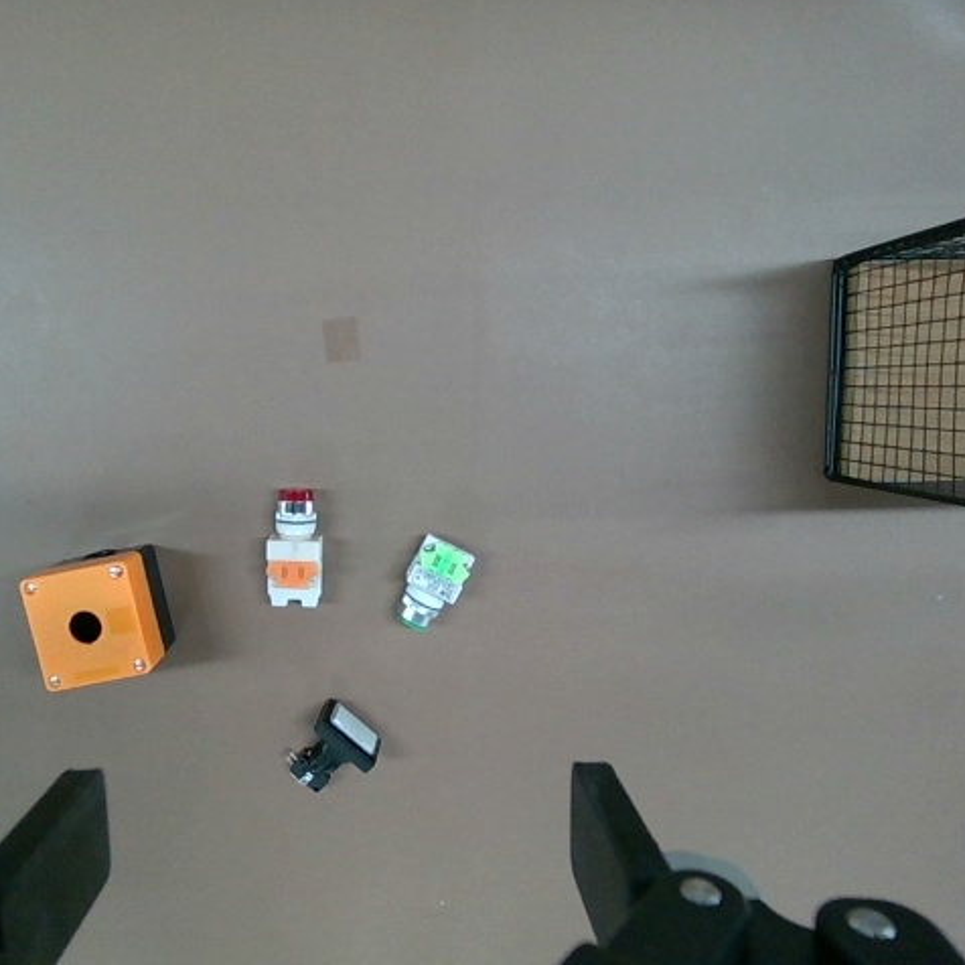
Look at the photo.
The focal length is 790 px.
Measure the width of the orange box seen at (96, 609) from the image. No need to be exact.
about 9 cm
